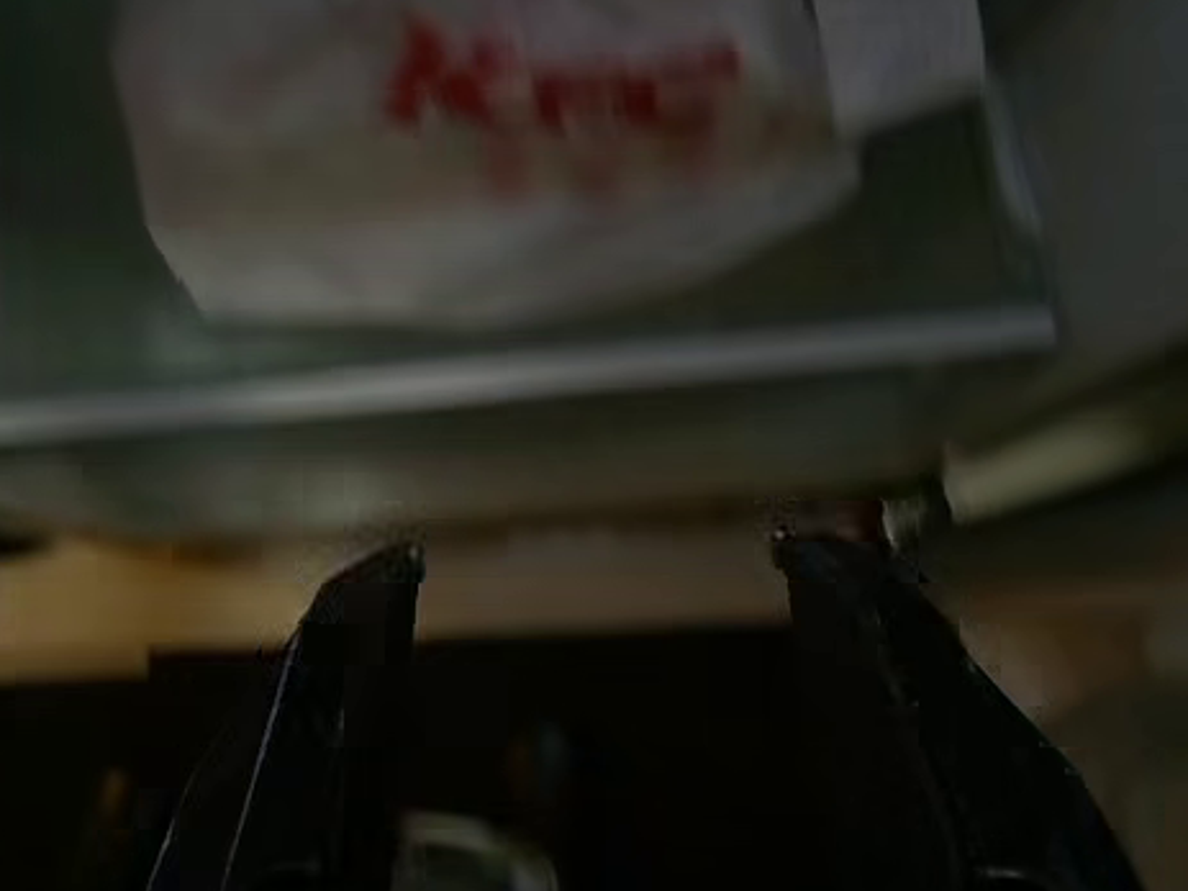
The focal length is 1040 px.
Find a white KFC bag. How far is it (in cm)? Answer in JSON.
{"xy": [470, 42], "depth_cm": 26.2}
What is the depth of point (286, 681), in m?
0.084
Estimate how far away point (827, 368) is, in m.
0.340
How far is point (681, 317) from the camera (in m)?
0.341
